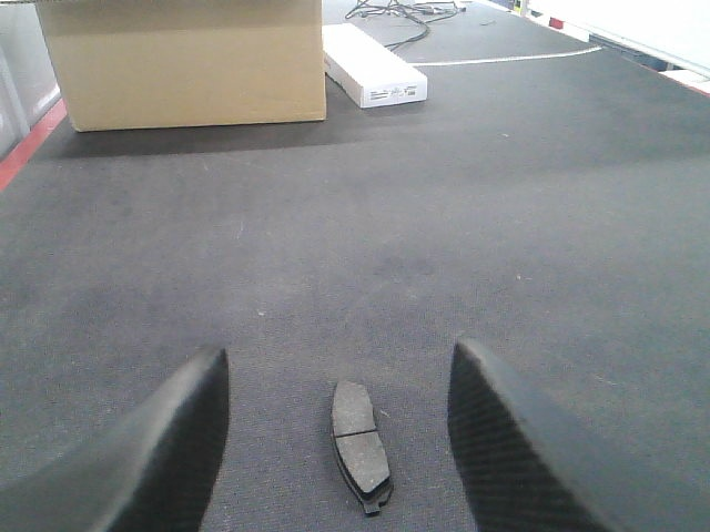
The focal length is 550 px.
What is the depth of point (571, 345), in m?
0.50
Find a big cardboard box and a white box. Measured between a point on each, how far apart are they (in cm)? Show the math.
Big cardboard box: pixel (139, 63), depth ≈ 92.2 cm
White box: pixel (375, 78), depth ≈ 107.5 cm
Offset across the image ≈ 40.4 cm
Depth offset = 107.5 - 92.2 = 15.3 cm
Straight-line distance = √(offset across the image² + depth offset²) = √(40.4² + 15.3²) = 43.2 cm
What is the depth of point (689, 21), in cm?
116.3
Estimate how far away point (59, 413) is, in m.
0.44
